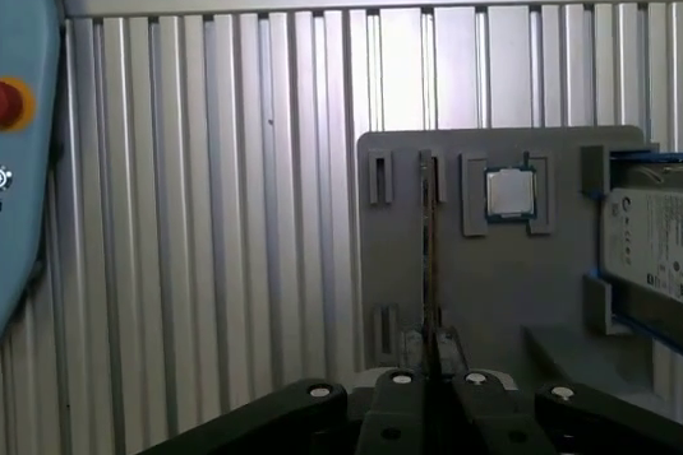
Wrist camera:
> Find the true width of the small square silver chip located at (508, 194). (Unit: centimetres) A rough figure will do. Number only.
3
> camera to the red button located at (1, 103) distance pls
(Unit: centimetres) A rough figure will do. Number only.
31
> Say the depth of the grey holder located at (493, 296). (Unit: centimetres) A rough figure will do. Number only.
36
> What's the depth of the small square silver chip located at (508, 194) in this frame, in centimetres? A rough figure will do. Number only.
35
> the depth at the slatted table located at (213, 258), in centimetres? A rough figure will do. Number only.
37
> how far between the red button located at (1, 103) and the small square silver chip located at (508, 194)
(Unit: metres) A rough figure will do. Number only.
0.33
